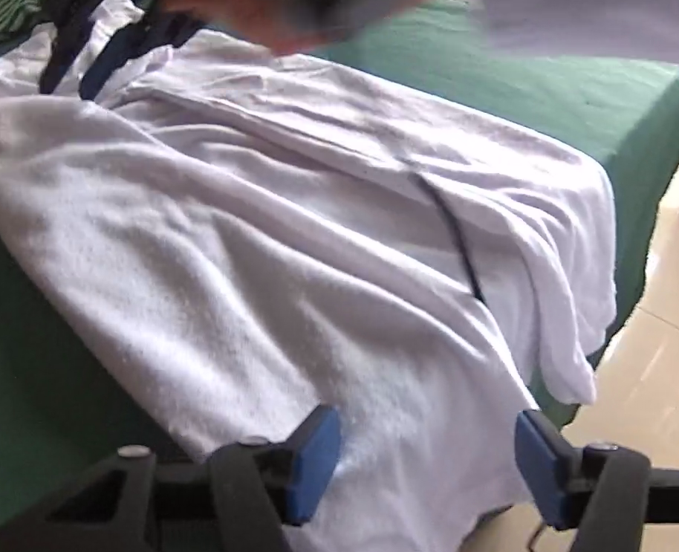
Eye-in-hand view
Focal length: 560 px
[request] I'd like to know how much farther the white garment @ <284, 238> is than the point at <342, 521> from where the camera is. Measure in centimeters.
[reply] 7.3 centimeters more distance.
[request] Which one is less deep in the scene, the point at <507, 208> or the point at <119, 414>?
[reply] The closer one is the point at <119, 414>.
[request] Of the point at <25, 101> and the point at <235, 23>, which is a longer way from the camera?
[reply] I think the point at <25, 101>.
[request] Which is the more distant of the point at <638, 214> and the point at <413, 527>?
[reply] My answer is the point at <638, 214>.
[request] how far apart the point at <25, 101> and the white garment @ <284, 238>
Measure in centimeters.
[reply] approx 22.8 centimeters
